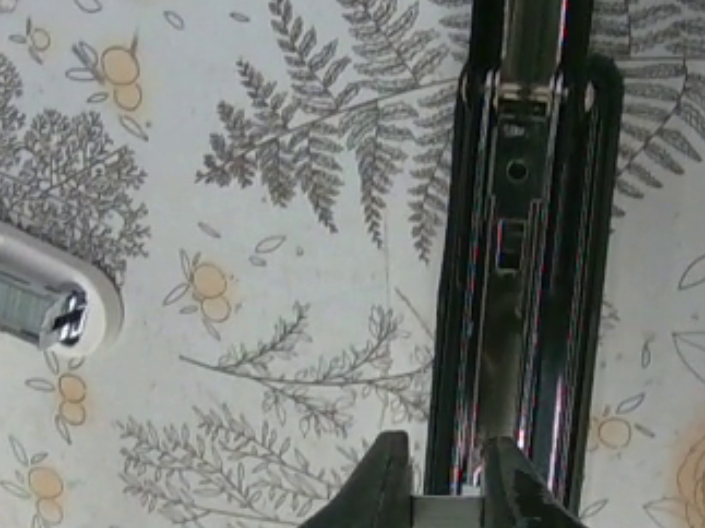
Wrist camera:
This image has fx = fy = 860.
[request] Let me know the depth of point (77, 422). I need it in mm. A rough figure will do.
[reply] Maybe 267 millimetres.
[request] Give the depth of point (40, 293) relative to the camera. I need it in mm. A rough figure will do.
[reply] Estimated at 240 millimetres.
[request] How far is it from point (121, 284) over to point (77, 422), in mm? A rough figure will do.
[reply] Roughly 49 millimetres.
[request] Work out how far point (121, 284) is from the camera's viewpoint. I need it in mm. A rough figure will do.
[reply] Roughly 251 millimetres.
